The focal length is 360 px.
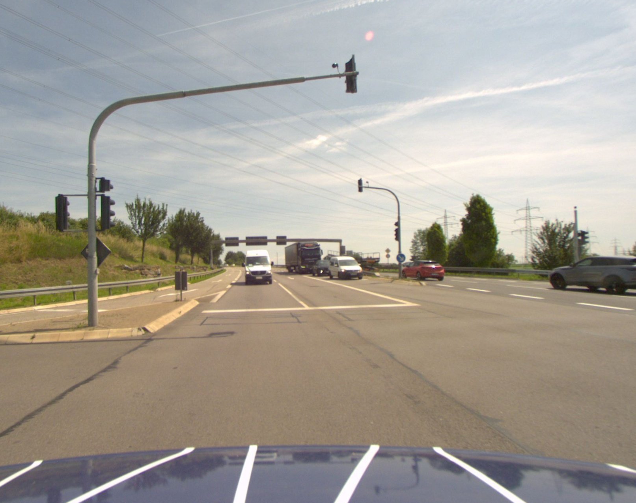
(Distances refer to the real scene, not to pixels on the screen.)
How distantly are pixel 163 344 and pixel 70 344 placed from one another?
2.00 m

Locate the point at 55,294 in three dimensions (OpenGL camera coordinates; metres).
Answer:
(-12.24, -1.98, -14.70)

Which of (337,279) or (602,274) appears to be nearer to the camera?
(602,274)

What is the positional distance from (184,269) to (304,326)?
1339 inches

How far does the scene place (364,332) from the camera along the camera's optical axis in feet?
27.9

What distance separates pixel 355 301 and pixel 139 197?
22.9 metres

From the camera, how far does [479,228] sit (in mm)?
44908

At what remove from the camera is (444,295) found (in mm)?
16609

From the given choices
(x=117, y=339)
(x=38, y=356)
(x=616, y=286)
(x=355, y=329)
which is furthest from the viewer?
(x=616, y=286)

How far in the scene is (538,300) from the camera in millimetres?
15442

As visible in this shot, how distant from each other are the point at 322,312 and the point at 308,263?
31038 millimetres

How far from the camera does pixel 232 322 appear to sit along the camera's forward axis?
390 inches

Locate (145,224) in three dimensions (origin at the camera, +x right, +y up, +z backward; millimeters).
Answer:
(-14646, 2283, -28108)

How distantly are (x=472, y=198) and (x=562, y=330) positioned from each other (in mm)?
39642

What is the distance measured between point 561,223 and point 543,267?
453cm

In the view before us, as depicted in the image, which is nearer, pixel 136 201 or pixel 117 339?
pixel 117 339

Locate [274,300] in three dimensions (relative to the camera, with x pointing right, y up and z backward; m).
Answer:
(-2.07, -2.17, -15.63)

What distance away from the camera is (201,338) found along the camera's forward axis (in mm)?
7709

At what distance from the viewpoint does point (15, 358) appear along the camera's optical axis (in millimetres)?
5846

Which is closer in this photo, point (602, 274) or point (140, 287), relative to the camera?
point (602, 274)

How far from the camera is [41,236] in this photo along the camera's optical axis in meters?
21.0

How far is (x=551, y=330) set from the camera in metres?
8.92

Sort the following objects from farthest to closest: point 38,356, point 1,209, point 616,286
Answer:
point 1,209, point 616,286, point 38,356
